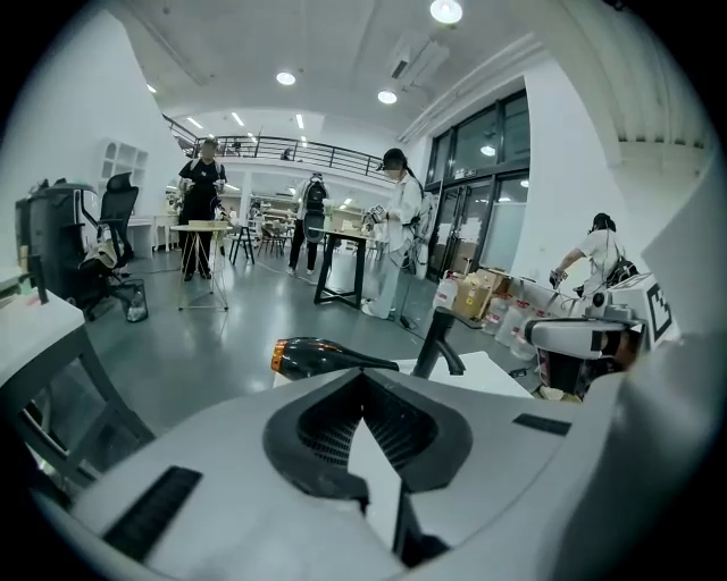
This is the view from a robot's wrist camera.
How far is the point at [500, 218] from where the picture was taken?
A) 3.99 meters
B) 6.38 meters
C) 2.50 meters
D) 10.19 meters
C
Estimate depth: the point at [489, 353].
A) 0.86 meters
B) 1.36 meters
B
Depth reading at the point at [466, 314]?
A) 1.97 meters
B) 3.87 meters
A
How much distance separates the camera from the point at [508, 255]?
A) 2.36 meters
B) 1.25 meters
A
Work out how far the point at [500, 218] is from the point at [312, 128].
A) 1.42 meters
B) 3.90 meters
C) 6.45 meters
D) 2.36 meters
C
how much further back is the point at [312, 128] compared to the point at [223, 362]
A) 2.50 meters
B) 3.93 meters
B
